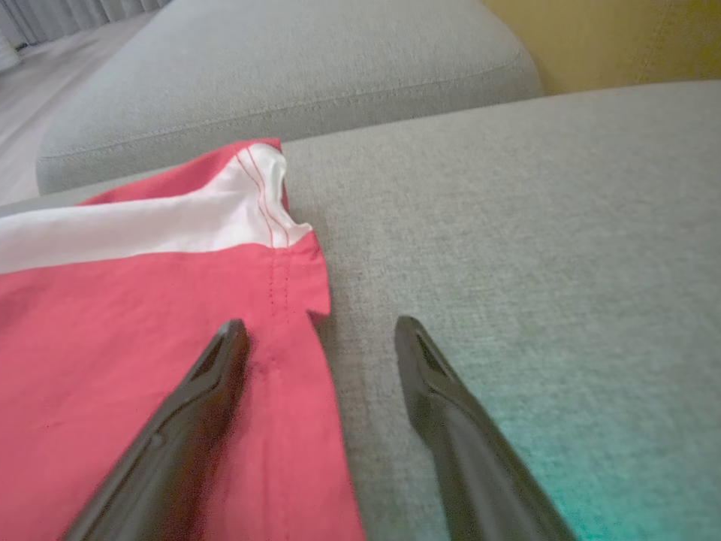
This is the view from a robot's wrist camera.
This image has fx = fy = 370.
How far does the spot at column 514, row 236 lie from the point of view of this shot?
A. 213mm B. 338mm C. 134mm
C. 134mm
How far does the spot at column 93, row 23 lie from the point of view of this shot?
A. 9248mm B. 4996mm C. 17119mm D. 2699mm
D. 2699mm
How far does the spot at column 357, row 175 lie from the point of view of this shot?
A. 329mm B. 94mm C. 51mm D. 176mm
D. 176mm
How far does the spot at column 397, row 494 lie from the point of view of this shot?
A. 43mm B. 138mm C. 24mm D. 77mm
D. 77mm
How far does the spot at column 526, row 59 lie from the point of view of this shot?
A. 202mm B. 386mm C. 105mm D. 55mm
B. 386mm
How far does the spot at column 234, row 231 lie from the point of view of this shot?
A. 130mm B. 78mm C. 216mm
A. 130mm
